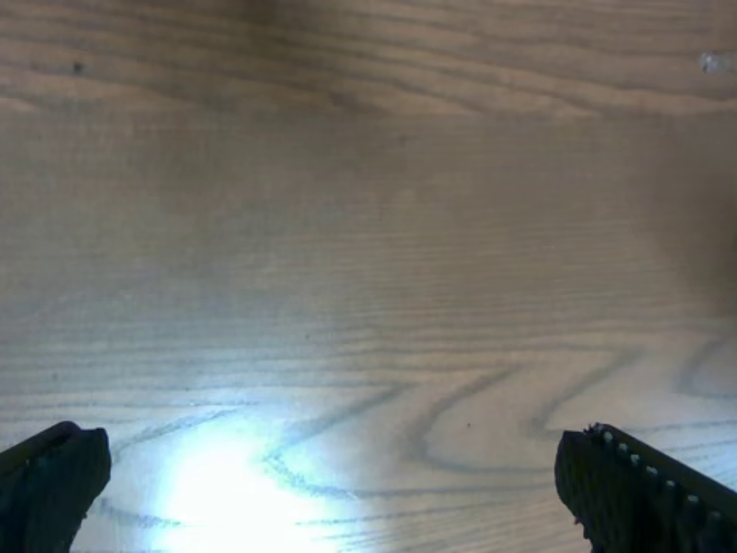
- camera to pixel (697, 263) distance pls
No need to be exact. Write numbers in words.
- forty-one centimetres
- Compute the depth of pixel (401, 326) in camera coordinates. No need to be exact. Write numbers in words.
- thirty-three centimetres
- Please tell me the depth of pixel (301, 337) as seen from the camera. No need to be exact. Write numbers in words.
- thirty-one centimetres
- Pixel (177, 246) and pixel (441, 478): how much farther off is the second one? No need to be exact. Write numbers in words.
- six centimetres
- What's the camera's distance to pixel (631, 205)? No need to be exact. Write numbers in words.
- thirty-nine centimetres
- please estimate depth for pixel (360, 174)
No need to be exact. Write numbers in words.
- thirty-two centimetres
